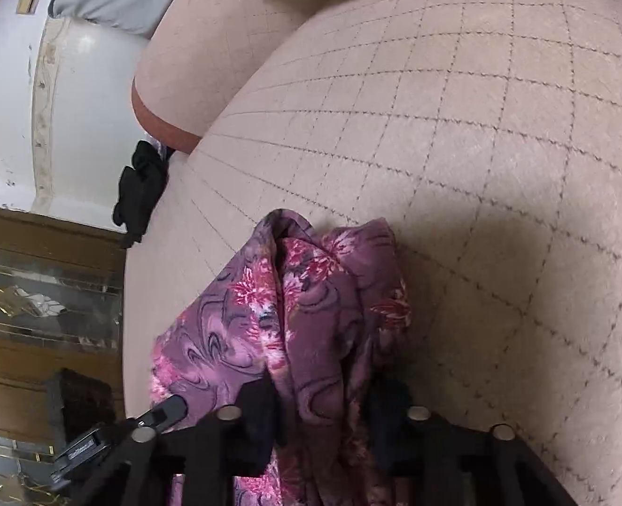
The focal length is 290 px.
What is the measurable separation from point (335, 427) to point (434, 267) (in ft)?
0.260

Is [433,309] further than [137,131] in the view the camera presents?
No

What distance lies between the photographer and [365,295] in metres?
0.097

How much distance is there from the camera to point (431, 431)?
63mm

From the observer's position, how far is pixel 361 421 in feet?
0.276

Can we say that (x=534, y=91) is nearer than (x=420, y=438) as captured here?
No

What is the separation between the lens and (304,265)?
0.099m

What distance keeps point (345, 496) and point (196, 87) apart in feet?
2.007

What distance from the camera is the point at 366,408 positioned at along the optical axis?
0.269ft

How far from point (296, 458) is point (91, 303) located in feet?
4.633

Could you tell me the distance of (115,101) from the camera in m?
0.645

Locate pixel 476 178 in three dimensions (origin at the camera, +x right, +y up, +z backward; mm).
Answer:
(72, 34, -110)

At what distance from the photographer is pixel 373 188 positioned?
153 millimetres

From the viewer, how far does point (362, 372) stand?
8.8 cm

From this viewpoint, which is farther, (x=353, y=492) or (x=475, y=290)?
(x=475, y=290)

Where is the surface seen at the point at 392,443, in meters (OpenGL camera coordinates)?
(0.022, -0.051, -0.063)

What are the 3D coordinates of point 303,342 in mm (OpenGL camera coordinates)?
(-2, -28, -88)

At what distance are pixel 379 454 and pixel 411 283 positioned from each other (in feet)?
0.265

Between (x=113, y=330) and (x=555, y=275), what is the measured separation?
1474 millimetres

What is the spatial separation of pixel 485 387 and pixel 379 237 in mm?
75

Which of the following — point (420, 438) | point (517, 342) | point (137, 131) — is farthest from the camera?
point (137, 131)

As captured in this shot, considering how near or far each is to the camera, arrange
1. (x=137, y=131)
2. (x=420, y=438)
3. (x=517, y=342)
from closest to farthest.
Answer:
(x=420, y=438)
(x=517, y=342)
(x=137, y=131)

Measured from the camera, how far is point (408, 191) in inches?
5.39
